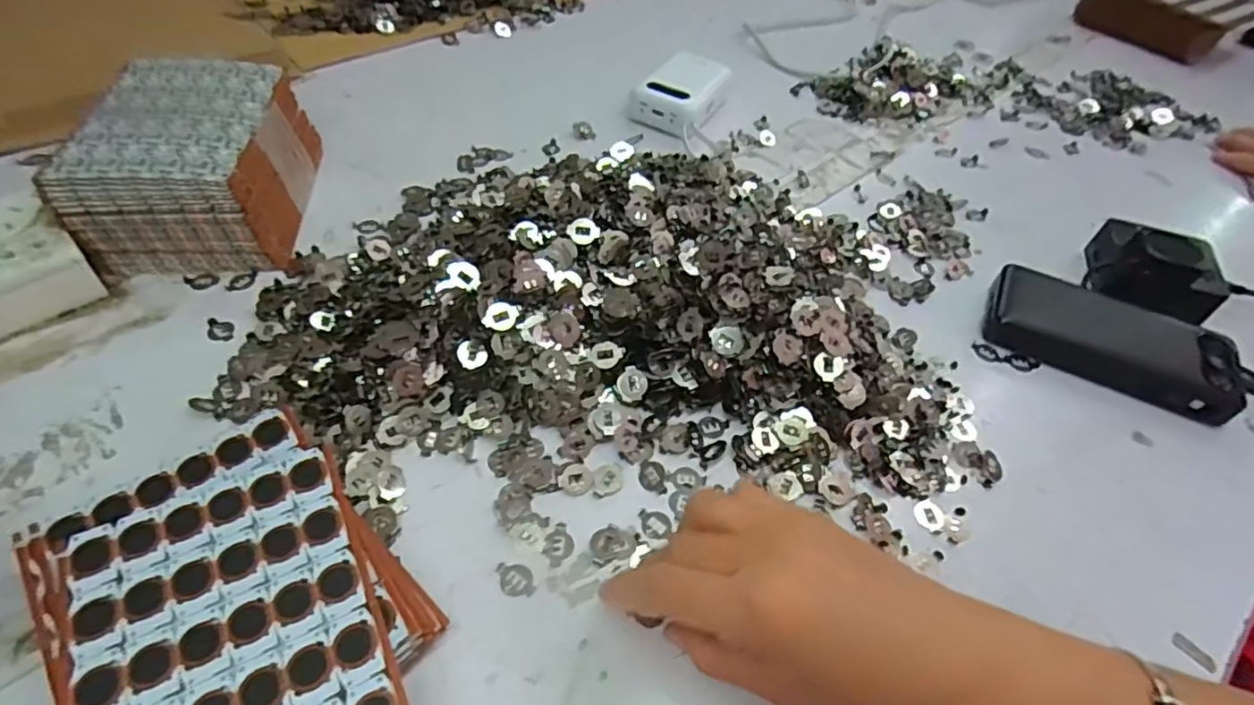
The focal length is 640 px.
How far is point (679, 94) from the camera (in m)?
0.609
